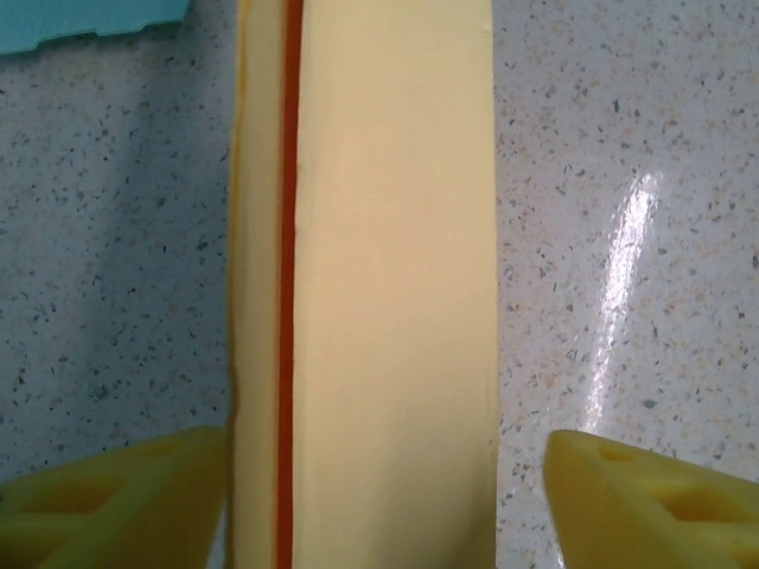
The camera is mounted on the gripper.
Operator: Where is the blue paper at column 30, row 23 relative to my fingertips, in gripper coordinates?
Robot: 14.9 centimeters to the left; 8.3 centimeters up; 14.8 centimeters forward
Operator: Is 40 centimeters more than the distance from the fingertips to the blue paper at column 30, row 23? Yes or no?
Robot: Yes
